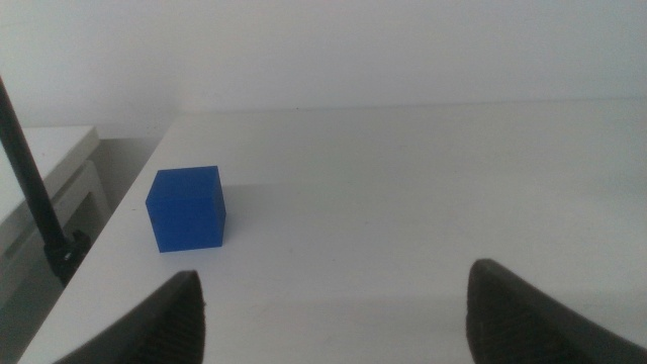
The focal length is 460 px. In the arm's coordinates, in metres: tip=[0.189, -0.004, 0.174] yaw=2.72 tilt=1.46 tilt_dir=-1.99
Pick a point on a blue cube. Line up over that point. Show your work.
Blue cube: pixel (186, 207)
Going straight down, the gripper lands: below the picture
Error right in the picture ≈ -0.115 m
Error up in the picture ≈ 0.223 m
Picture right, in the arm's axes = (cos(yaw), sin(yaw)) = (cos(2.72), sin(2.72)) = (-0.912, 0.409)
Picture up, in the arm's axes = (-sin(yaw), cos(yaw)) = (-0.409, -0.912)
Move = error right × picture right + error up × picture up = -0.115 × (-0.912, 0.409) + 0.223 × (-0.409, -0.912) = (0.014, -0.250) m
Goal = tip + move = (0.189, -0.004) + (0.014, -0.250) = (0.203, -0.254) m
Distance to move = √(0.014² + (-0.250)²) = 0.250 m
Already lined up (within 0.02 m)? 0.250 ≥ 0.02, so no
